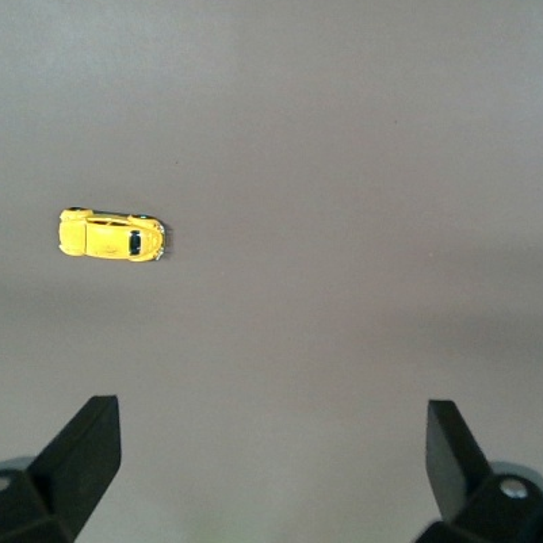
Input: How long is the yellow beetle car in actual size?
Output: Roughly 107 mm at its longest.
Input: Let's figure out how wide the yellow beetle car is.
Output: I'd put it at 46 mm.
